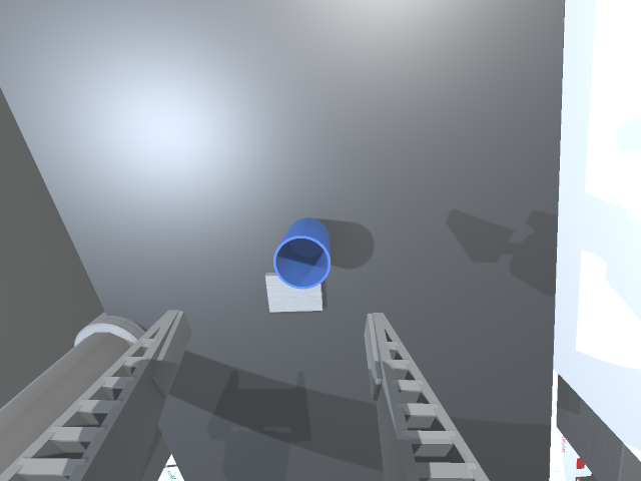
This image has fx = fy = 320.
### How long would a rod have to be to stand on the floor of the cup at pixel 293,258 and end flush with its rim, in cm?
6.9 cm

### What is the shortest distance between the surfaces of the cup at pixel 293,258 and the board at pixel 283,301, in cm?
1.6 cm

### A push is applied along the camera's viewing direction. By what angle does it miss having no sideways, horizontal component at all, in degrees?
19°

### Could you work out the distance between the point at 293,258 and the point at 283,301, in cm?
6.0 cm

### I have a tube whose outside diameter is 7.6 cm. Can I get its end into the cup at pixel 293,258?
No

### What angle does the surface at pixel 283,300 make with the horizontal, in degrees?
0°

